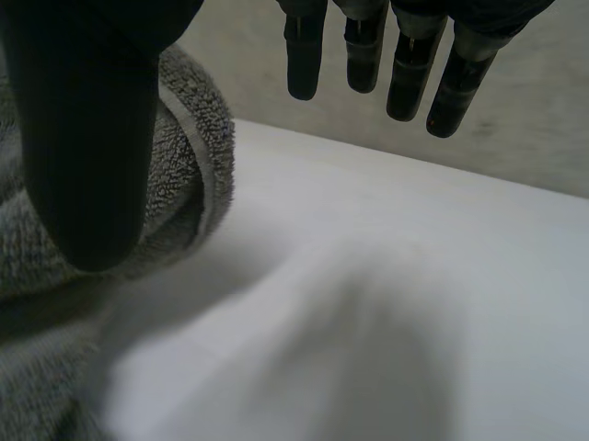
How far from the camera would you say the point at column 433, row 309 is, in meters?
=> 0.334 m
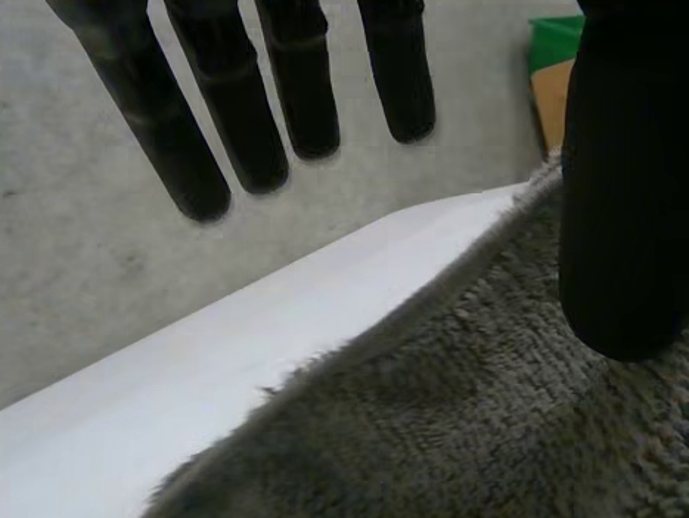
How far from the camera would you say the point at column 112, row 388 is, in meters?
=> 0.451 m
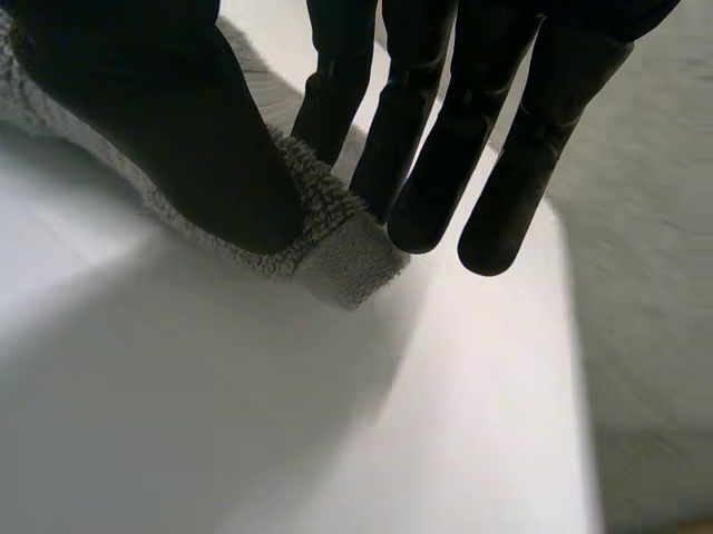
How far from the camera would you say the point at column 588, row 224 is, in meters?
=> 0.586 m
